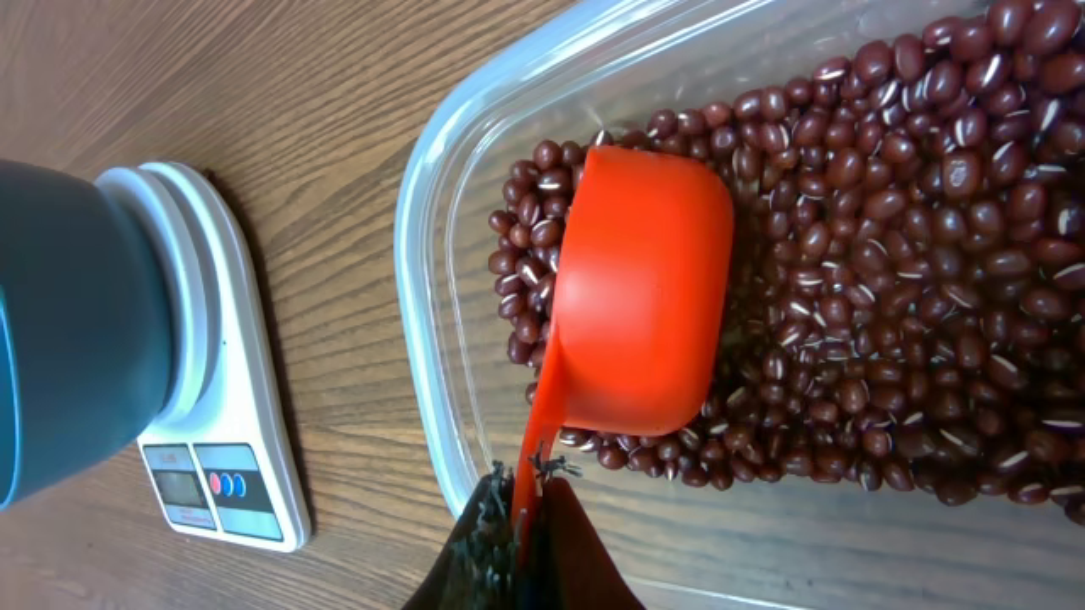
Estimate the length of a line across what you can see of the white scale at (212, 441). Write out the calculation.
Real size ≈ 21.4 cm
Edges: (152, 163), (237, 542)
Size in the image = √((237 - 152)² + (542 - 163)²) = 388 px
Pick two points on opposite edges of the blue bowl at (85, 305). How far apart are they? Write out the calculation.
Real size ≈ 13.1 cm
Edges: (86, 183), (86, 466)
Size in the image = 466 - 183 = 283 px
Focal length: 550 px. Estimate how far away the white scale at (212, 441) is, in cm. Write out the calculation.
Depth = focal length × real size / size in the image = 550 × 21.4 / 388 = 30.3 cm
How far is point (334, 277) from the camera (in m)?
0.257
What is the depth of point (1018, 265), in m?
0.099
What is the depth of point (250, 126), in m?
0.284
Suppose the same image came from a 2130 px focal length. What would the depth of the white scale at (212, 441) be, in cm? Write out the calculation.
Depth = focal length × real size / size in the image = 2130 × 21.4 / 388 = 117.5 cm
